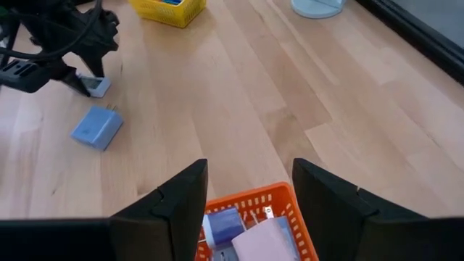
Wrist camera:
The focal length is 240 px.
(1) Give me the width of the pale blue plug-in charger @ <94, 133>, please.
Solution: 50 mm
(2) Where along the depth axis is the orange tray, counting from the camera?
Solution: 236 mm
